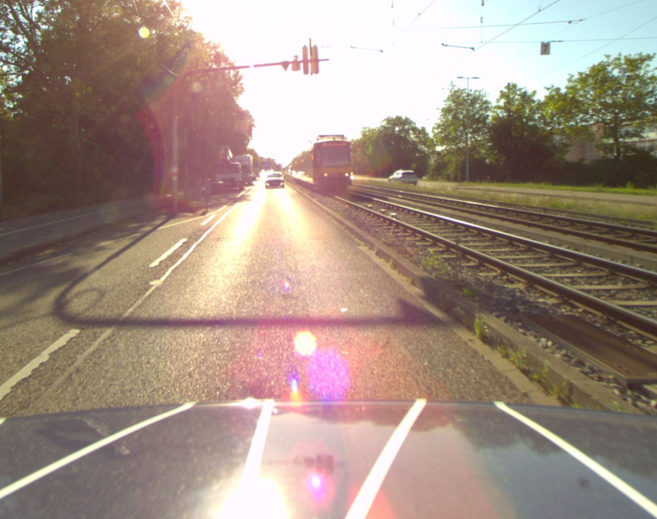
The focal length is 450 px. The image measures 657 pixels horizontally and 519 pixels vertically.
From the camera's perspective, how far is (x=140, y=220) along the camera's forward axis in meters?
15.6

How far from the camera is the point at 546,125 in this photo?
4964 cm

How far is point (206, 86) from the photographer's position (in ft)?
137

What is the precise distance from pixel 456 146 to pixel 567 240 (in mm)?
59130

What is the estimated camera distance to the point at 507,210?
16.0 meters

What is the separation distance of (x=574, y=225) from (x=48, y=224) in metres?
15.1

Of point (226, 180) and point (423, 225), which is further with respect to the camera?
point (226, 180)

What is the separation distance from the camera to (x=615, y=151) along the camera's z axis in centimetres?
4101

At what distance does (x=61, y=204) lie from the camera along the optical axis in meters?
16.5

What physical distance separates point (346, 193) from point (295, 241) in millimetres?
18816

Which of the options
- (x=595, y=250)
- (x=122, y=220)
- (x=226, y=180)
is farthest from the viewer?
(x=226, y=180)

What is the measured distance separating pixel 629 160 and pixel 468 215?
3329 cm

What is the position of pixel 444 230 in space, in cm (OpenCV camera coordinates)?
(297, -85, 1249)

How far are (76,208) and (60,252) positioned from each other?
30.2 ft

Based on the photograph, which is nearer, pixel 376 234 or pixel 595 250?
pixel 595 250

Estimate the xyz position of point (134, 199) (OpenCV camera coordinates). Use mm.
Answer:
(-11098, -3293, 23994)

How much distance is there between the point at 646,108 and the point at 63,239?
43.4 metres

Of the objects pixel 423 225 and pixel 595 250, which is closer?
pixel 595 250

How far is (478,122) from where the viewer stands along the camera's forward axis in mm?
58260

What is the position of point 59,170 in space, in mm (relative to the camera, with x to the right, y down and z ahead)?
(-11902, -3813, 18015)

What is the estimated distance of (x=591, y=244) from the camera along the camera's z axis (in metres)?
9.96

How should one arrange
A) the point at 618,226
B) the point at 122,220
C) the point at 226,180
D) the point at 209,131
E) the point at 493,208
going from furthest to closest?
the point at 209,131, the point at 226,180, the point at 493,208, the point at 122,220, the point at 618,226

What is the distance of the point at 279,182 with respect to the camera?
41.2 meters
